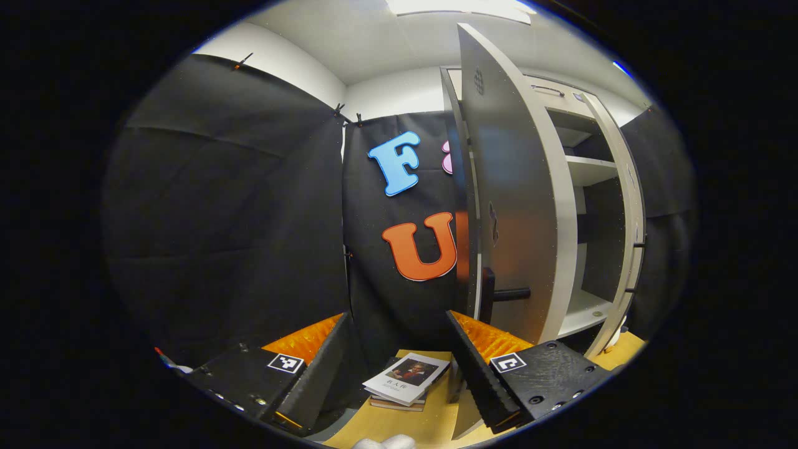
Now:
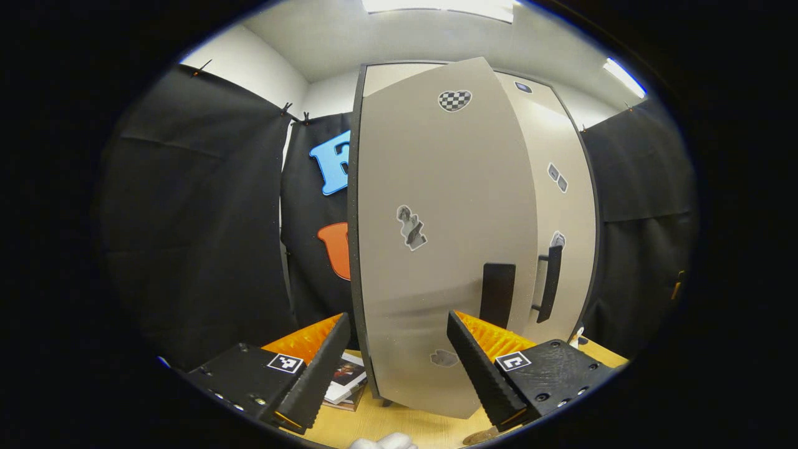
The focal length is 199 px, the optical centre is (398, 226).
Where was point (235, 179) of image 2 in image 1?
[296, 179]
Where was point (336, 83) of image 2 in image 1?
[378, 85]
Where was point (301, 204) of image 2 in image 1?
[363, 206]
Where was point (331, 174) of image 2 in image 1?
[393, 175]
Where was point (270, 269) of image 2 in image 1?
[332, 271]
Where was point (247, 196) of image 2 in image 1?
[310, 196]
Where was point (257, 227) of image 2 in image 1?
[321, 228]
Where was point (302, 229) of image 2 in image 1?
[365, 230]
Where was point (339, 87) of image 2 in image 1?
[383, 89]
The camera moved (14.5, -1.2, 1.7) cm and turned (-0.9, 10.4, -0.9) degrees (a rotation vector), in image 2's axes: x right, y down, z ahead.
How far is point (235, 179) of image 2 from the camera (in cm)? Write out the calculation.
Same point in image 1: (296, 179)
Lens distortion: too large to triangulate
Depth ≈ 57.2 cm
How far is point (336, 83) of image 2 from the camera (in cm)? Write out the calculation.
Same point in image 1: (378, 85)
Lens distortion: too large to triangulate
Depth ≈ 140.6 cm
